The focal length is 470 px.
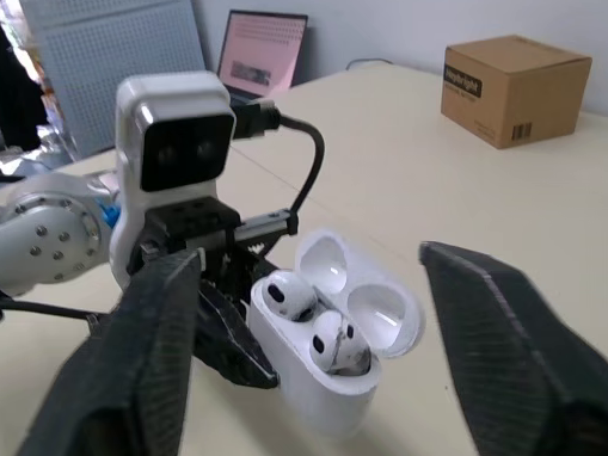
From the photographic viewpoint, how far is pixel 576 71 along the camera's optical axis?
1.844ft

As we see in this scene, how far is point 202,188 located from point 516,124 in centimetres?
49.4

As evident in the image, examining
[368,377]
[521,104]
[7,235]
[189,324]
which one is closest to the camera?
[189,324]

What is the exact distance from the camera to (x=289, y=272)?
0.595ft

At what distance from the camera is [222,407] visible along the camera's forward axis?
1.052ft

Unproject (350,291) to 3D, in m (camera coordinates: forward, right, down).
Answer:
(0.161, 0.016, 0.022)

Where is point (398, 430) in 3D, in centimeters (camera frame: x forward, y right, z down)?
(30.1, 5.9, 12.8)

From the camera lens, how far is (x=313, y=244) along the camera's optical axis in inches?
7.91

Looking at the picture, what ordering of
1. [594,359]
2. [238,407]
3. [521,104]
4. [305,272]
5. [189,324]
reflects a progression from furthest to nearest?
[521,104], [238,407], [305,272], [189,324], [594,359]

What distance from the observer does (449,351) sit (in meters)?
0.093

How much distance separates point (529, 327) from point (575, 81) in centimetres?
60.9

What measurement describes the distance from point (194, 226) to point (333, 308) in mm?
82

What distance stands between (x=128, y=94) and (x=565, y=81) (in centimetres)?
55.5

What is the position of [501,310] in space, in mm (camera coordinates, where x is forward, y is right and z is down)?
(72, 29, 12)

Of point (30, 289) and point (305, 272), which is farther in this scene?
point (30, 289)

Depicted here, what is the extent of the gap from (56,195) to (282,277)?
158 millimetres

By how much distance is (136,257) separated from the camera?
21.1cm

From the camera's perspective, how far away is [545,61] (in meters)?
0.566

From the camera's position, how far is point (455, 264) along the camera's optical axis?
0.294 ft

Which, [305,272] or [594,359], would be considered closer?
[594,359]

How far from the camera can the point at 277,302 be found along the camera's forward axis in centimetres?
16.7

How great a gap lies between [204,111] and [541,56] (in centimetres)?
53.5
